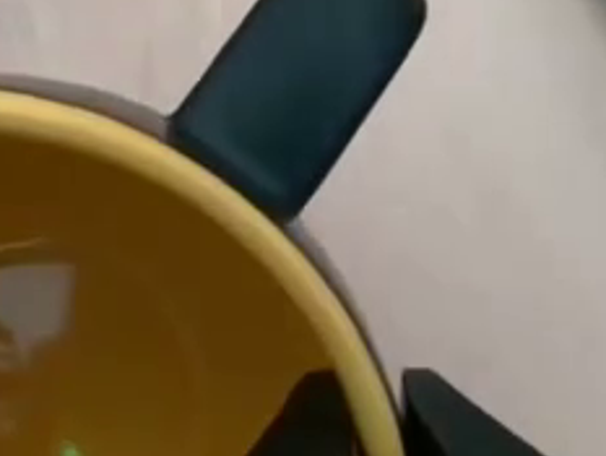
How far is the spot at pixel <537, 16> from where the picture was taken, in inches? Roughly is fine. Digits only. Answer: 10
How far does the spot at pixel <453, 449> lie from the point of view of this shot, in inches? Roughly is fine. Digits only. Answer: 3
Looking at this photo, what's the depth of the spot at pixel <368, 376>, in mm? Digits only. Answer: 80
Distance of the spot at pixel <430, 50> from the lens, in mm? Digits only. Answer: 252
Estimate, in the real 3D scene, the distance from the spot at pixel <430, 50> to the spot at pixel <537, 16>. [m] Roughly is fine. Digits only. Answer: 0.03
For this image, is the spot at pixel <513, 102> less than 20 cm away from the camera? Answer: no
